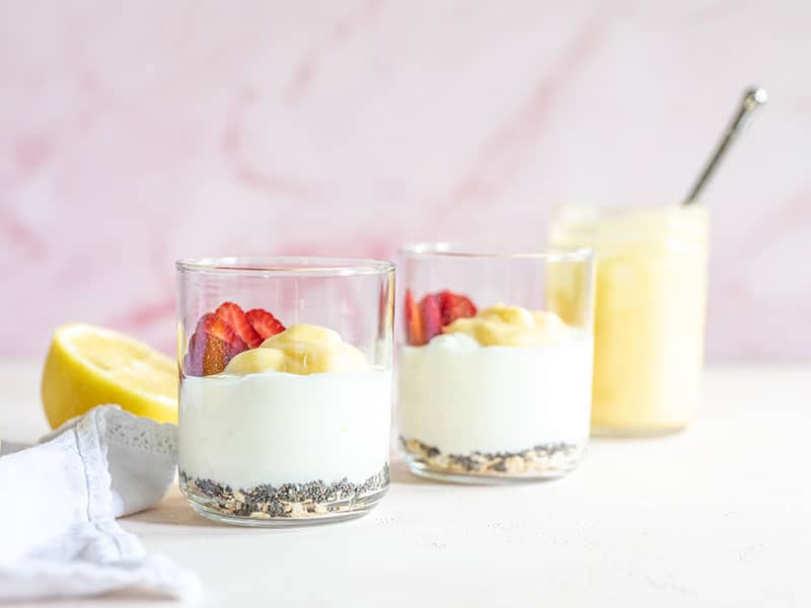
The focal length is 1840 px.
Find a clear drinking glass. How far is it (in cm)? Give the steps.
Location: (284, 387)
Edge pixels: (280, 523), (288, 257)
Size in the image = √((288 - 280)² + (523 - 257)²) = 266 px
Actual size ≈ 9.3 cm
Depth = focal length × actual size / size in the image = 1840 × 9.3 / 266 = 64.3 cm
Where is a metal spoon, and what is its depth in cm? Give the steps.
Location: (728, 139)
Edge pixels: (686, 204), (760, 87)
Size in the image = √((760 - 686)² + (204 - 87)²) = 138 px
Actual size ≈ 6.1 cm
Depth = focal length × actual size / size in the image = 1840 × 6.1 / 138 = 81.3 cm
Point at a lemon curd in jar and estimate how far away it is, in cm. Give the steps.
Location: (644, 313)
Edge pixels: (640, 210), (650, 433)
Size in the image = √((650 - 640)² + (433 - 210)²) = 223 px
Actual size ≈ 9.9 cm
Depth = focal length × actual size / size in the image = 1840 × 9.9 / 223 = 81.7 cm
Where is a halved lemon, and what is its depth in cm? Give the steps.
Location: (106, 375)
Edge pixels: (45, 366), (176, 386)
Size in the image = √((176 - 45)² + (386 - 366)²) = 133 px
Actual size ≈ 5.4 cm
Depth = focal length × actual size / size in the image = 1840 × 5.4 / 133 = 74.7 cm
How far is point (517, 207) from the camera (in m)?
1.03
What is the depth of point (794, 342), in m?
1.06
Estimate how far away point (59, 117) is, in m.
1.00
